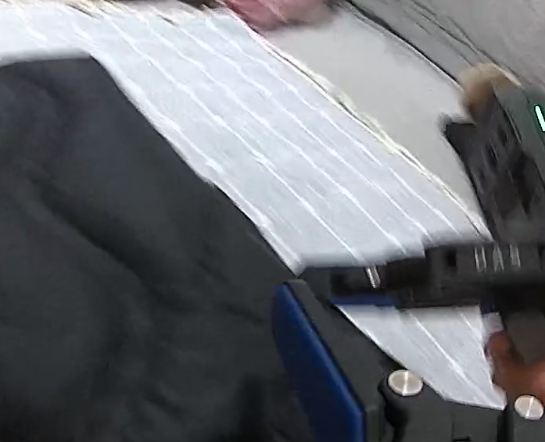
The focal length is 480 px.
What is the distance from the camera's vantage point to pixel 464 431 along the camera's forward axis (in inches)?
3.33

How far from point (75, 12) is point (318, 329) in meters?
0.740

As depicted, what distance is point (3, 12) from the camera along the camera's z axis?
22.62 inches

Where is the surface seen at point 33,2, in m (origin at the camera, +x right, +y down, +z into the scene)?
(-0.370, -0.356, 0.656)

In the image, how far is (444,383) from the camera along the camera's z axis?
0.882 ft

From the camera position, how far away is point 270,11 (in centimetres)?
94.1

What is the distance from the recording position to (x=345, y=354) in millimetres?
97

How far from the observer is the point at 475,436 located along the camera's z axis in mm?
84

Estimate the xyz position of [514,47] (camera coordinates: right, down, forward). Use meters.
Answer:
(0.695, -0.431, 1.155)

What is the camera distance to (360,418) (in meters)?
0.082

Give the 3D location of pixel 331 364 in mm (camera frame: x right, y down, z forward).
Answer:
(13, 28, 95)

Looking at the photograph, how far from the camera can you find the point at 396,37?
1.388 meters

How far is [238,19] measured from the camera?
0.888 meters
